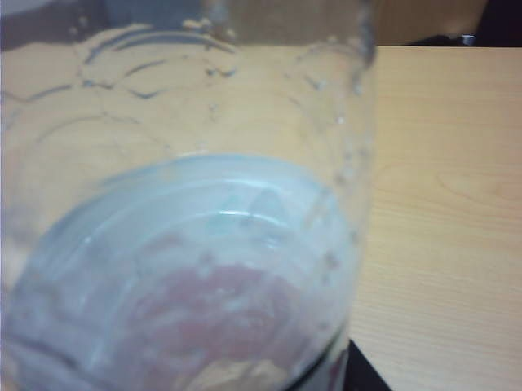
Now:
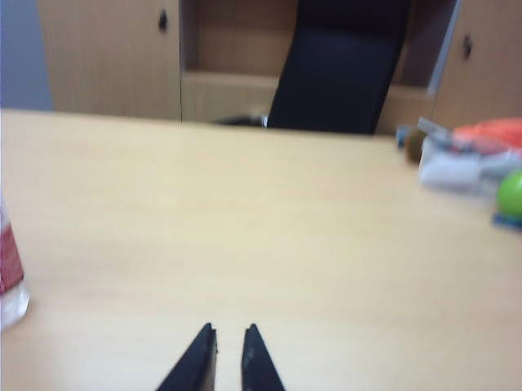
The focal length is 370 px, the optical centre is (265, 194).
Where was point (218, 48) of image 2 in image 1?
out of view
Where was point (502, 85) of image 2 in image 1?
out of view
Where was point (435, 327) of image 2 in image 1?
out of view
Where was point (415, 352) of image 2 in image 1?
out of view
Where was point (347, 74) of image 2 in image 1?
out of view
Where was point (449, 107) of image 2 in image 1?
out of view
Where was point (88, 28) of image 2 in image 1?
out of view
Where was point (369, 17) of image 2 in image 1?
out of view
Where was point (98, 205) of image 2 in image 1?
[332, 175]
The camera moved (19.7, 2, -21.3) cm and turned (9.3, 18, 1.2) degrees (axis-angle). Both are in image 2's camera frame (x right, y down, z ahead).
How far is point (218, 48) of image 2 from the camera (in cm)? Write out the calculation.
Match in image 1: out of view, so can't triangulate
Estimated depth ≈ 167.3 cm
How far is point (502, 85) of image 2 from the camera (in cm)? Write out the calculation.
Match in image 1: out of view, so can't triangulate
Estimated depth ≈ 144.0 cm
